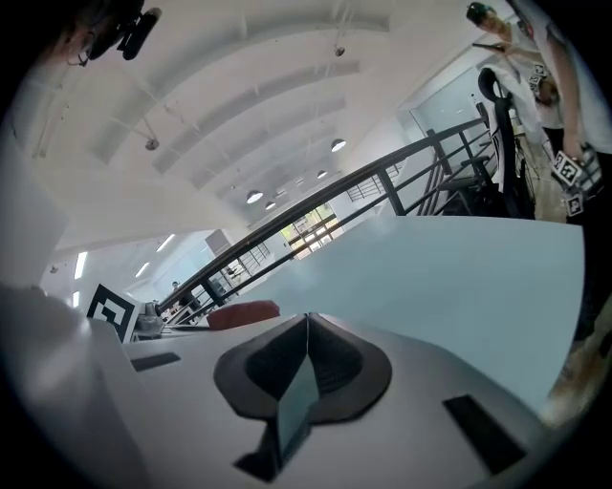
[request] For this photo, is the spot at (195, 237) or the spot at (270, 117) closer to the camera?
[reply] The spot at (270, 117)
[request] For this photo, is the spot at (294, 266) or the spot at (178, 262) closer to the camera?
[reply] The spot at (294, 266)
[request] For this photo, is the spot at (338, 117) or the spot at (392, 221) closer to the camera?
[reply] The spot at (392, 221)
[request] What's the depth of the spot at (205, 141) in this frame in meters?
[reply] Approx. 2.51 m
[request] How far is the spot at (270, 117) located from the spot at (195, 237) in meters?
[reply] Approx. 4.89 m
